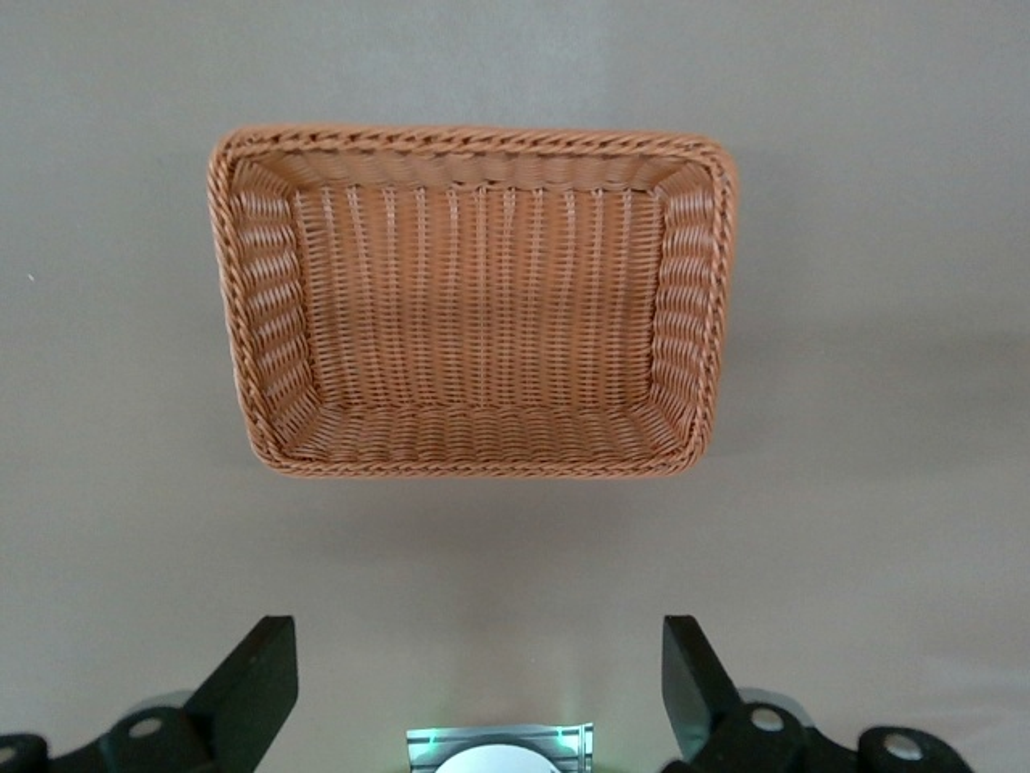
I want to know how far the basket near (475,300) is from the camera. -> ~0.483 meters
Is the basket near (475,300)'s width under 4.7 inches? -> no
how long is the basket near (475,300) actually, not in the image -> ~0.342 meters
